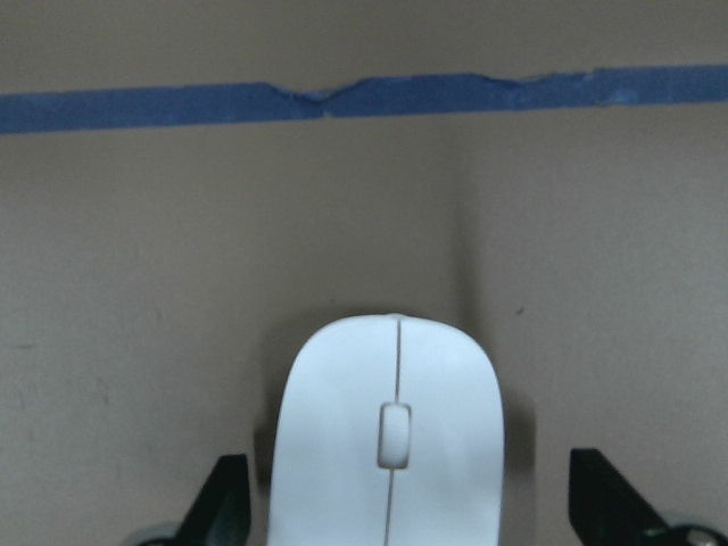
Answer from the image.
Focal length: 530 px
lateral offset of the white mouse at (387, 445) from the gripper fingers? (Unit: centimetres)
-> left 0.7 centimeters
Where does the white mouse at (387, 445) lie vertically with respect to the gripper's line of approach, according to the wrist camera? (Unit: centimetres)
-> up 1.8 centimeters
